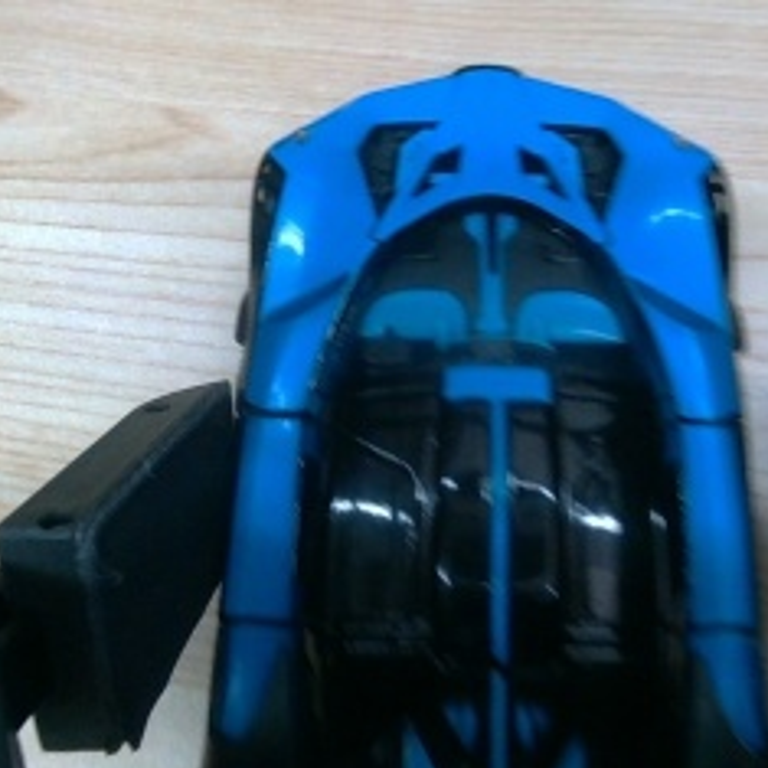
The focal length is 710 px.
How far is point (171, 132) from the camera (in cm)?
13.1
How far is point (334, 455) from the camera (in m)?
0.077
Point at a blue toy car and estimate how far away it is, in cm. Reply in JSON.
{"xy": [488, 596], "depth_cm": 7.1}
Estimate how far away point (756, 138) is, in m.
0.130
